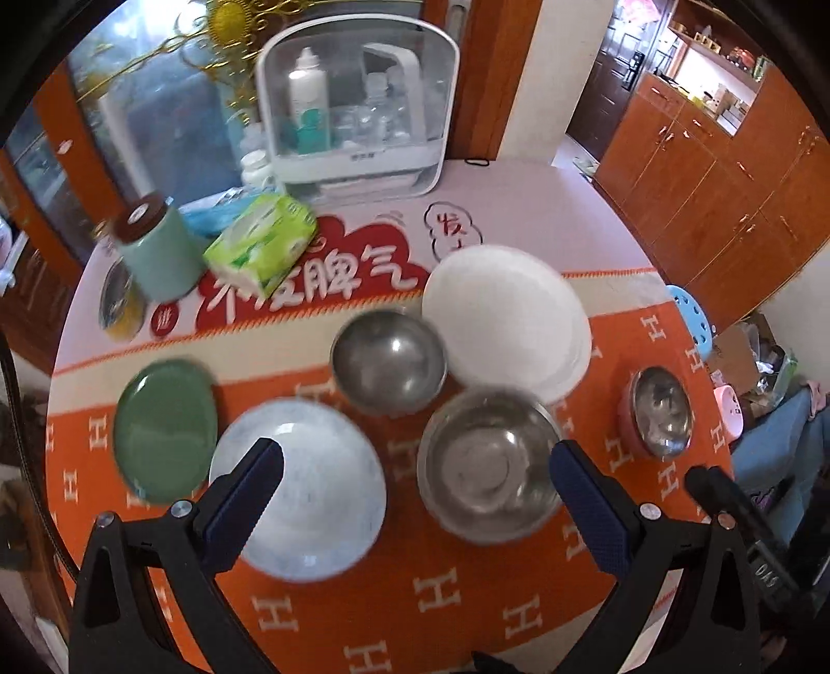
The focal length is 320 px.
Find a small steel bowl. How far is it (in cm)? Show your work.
Location: (389, 361)
Edge pixels: (330, 362), (447, 362)
Span in the image = 447 - 330 = 117 px
Real span ~ 10.9 cm
Depth = focal length * real span / span in the image = 320 * 10.9 / 117 = 29.8 cm
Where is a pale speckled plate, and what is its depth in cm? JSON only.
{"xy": [306, 488], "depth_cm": 27.9}
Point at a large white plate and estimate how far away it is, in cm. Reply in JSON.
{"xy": [503, 322], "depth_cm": 38.6}
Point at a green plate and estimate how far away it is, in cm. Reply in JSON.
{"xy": [166, 431], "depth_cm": 28.1}
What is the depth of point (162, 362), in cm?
30.0
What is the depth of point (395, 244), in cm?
42.5
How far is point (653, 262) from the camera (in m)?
1.483
